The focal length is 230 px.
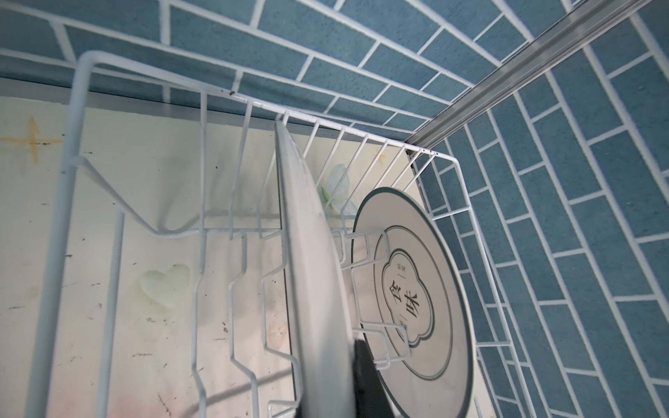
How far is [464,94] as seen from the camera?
409 mm

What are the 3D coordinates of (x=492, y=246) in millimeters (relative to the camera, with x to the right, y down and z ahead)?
(271, 45, 419)

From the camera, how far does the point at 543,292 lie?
14.37 inches

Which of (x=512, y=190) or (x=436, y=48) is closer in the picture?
(x=436, y=48)

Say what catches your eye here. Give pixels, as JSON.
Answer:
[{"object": "round white plate", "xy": [311, 253]}]

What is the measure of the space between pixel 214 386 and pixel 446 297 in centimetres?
19.2

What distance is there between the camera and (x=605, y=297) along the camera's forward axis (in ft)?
1.026

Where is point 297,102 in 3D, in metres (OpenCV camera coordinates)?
(-0.057, -0.144, 0.311)

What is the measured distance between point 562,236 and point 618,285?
0.254 feet

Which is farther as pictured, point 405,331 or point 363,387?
point 405,331

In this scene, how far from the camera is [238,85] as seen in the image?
260 mm

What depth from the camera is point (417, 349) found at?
19.3 centimetres

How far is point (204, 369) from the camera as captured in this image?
0.625 feet

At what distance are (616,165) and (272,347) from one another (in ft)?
1.497

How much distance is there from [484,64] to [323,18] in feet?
0.868

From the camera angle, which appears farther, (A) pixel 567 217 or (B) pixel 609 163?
(A) pixel 567 217

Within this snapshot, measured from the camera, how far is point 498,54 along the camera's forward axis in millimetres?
334

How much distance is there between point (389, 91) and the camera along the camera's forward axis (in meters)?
0.341
